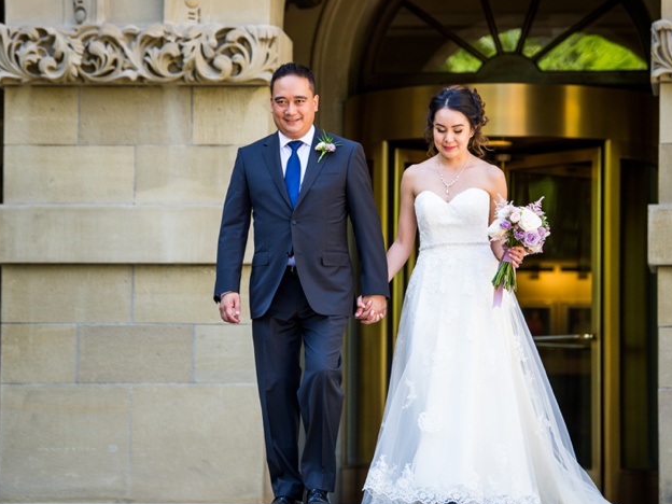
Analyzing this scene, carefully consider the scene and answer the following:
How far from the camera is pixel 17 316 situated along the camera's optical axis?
54.0 feet

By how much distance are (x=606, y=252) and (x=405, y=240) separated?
6.34 metres

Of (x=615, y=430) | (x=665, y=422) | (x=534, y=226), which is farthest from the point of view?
(x=615, y=430)

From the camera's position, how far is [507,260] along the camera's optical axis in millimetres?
12593

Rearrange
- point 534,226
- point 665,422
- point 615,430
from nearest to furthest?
point 534,226 → point 665,422 → point 615,430

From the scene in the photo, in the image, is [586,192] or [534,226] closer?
[534,226]

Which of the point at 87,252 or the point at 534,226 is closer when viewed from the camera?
the point at 534,226

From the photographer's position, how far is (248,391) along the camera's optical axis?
53.1 feet

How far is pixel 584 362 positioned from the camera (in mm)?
19543

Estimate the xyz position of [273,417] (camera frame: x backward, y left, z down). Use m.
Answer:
(-12.30, 0.29, 0.75)

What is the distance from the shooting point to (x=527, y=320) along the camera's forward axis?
1962 centimetres

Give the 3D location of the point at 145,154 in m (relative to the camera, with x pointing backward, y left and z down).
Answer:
(-16.44, 1.16, -0.59)

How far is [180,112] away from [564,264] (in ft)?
13.7

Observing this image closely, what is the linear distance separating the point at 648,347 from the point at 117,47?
5.24 m

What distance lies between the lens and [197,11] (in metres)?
16.4

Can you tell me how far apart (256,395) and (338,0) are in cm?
457

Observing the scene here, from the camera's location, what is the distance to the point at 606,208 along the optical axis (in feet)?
63.1

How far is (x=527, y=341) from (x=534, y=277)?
21.5ft

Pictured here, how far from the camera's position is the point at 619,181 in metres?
19.3

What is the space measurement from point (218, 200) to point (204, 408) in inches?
49.5

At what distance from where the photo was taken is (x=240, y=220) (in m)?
12.5

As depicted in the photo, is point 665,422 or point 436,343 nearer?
point 436,343

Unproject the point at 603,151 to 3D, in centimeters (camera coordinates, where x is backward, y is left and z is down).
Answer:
(-1929, -191, -72)
